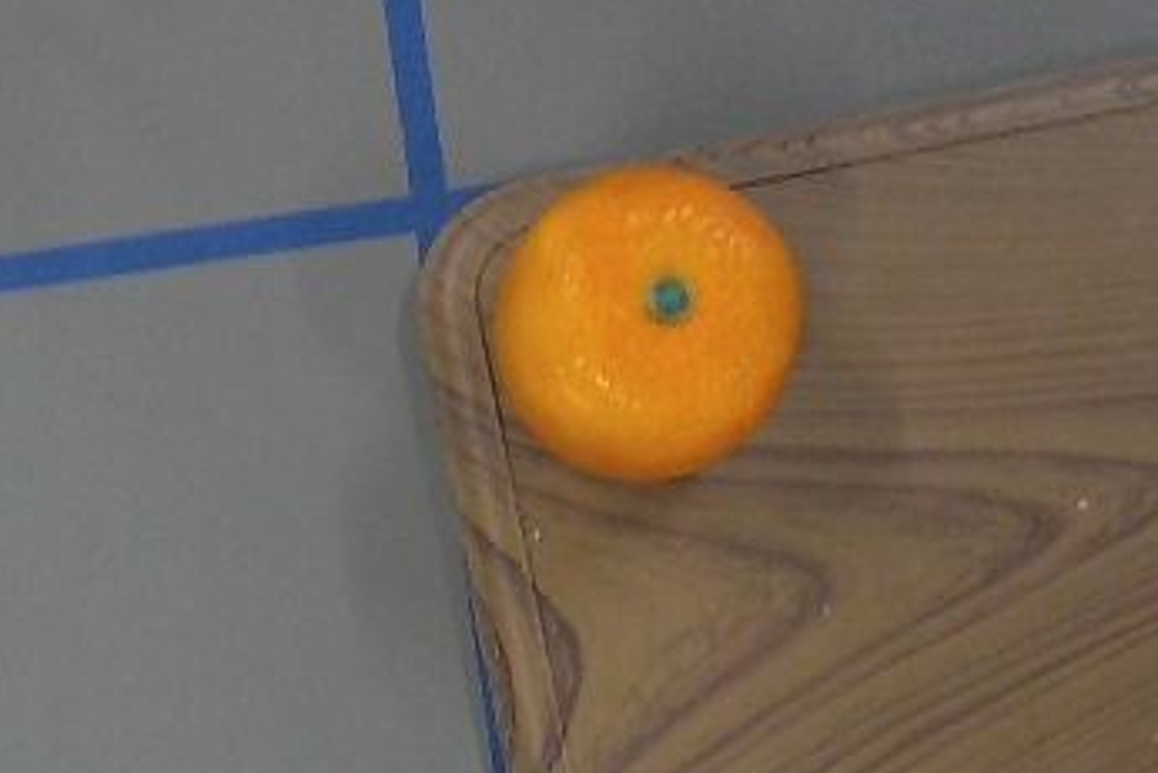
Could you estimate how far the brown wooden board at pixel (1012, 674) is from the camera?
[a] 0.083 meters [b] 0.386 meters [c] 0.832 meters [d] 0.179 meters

[b] 0.386 meters

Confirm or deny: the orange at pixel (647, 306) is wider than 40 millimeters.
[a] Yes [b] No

[a] Yes

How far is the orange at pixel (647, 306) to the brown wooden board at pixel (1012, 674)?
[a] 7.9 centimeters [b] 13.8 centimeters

[b] 13.8 centimeters

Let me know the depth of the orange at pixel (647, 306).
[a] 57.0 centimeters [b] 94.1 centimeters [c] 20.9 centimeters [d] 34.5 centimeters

[d] 34.5 centimeters

